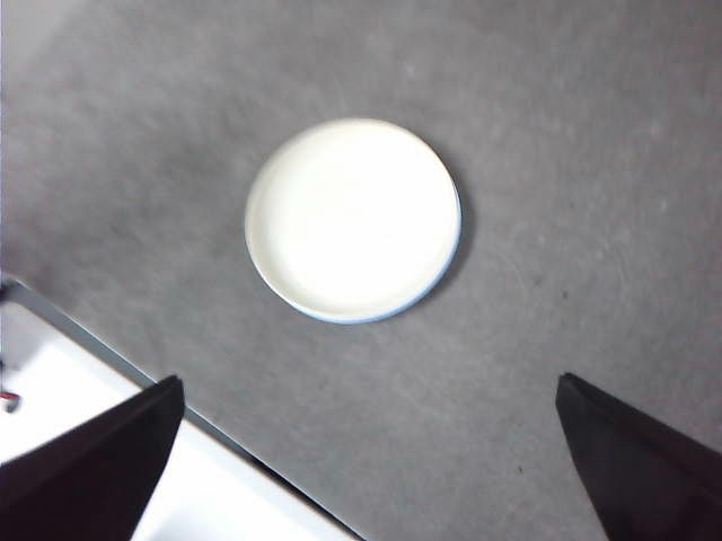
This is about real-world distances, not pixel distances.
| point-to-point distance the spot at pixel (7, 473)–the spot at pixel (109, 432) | 1.7 centimetres. |
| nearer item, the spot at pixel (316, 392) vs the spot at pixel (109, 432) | The spot at pixel (109, 432). |
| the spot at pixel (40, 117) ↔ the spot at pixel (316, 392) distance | 53.5 centimetres. |
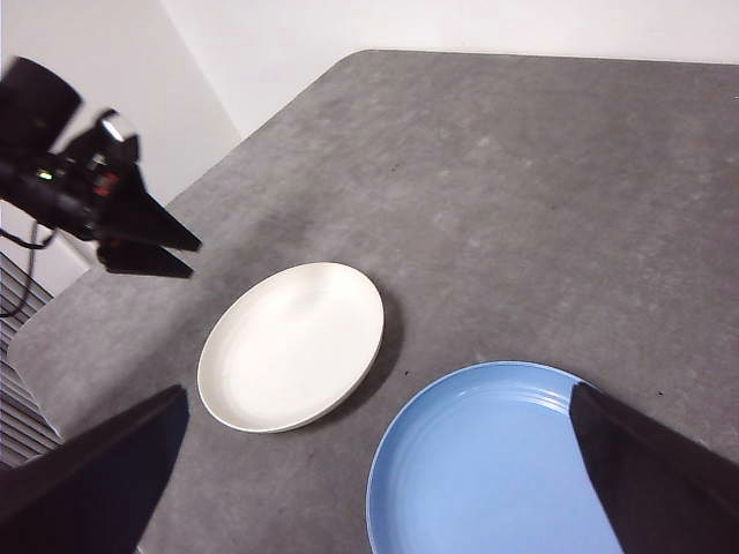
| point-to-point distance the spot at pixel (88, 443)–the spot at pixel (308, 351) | 43.0 centimetres. |
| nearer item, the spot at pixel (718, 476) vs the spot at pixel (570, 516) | The spot at pixel (718, 476). |
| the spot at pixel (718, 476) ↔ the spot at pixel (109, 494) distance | 10.1 centimetres. |
